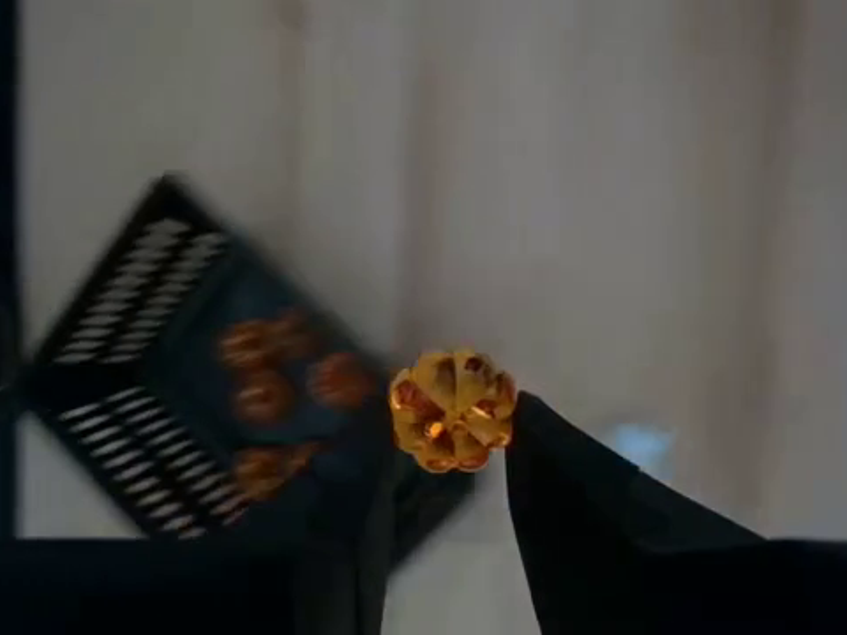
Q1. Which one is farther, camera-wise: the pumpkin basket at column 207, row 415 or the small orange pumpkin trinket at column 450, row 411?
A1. The pumpkin basket

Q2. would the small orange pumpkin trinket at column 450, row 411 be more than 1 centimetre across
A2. Yes

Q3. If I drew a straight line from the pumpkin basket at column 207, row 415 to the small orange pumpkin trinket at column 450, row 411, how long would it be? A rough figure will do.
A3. 18 centimetres

